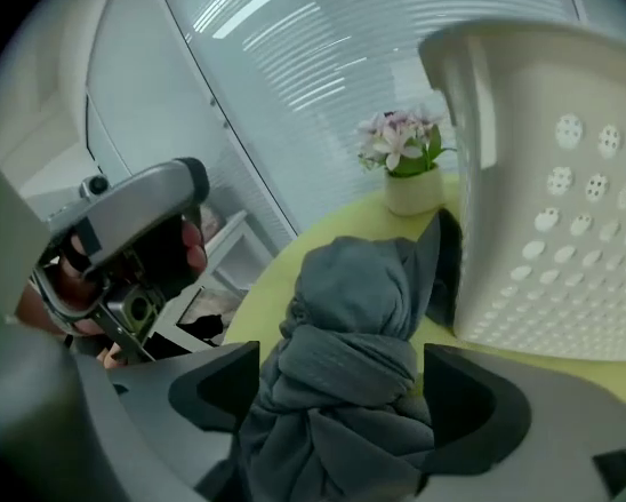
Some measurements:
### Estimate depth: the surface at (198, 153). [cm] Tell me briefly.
The surface at (198, 153) is at a depth of 63.7 centimetres.

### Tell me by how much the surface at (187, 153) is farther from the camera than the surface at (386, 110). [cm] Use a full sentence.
The camera's distance to the surface at (187, 153) is greater than its distance to the surface at (386, 110) by 29.6 centimetres.

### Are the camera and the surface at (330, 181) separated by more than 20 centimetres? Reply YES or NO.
YES

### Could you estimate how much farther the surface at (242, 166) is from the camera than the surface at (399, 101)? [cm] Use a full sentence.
Along the optical axis, the surface at (242, 166) lies beyond the surface at (399, 101) by 28.6 centimetres.

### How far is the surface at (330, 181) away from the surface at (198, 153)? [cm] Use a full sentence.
The Euclidean distance from the surface at (330, 181) to the surface at (198, 153) measures 59.3 centimetres.

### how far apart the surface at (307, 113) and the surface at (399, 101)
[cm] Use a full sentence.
A straight line from the surface at (307, 113) to the surface at (399, 101) would be 25.6 centimetres long.

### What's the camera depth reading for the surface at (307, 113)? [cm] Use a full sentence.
From where the picture was taken, the surface at (307, 113) is about 43.5 centimetres away.

